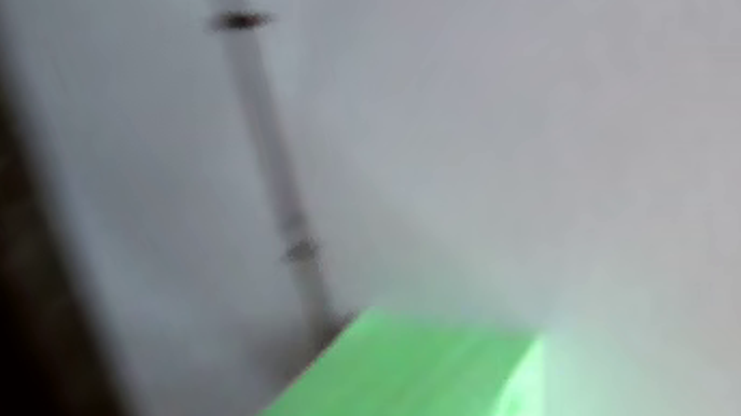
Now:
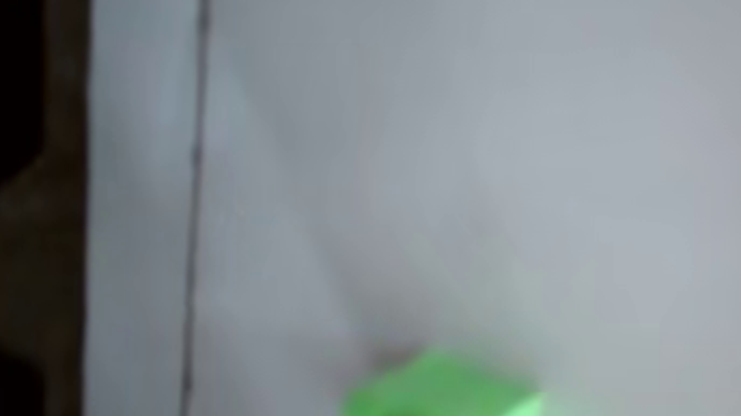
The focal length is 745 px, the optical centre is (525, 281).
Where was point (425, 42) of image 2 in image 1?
[662, 93]
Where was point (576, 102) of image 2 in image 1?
out of view
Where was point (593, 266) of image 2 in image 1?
out of view
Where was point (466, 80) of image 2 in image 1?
out of view
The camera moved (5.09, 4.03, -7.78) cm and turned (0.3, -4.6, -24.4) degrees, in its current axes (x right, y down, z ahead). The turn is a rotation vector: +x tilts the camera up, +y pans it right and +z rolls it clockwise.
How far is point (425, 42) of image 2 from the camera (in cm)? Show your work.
Same point in image 1: (662, 93)
Lens distortion: small
With the camera's turn undone = (662, 93) rotated by (-0.3, 4.6, 24.4) degrees = (790, 181)
Disparity in x = 790 - 425 = 365 px
Pixels from centre = 790 - 525 = 265 px
Depth = (focal length * move right - pixels from centre * move ahead) / disparity = (745 * 5.09 - 265 * (-7.78)) / 365 = (3792.05 - (-2061.7)) / 365 = 5853.75 / 365 = 16.0 cm
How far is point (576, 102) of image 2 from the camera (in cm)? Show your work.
Same point in image 1: out of view, so can't triangulate
Depth: about 14.7 cm
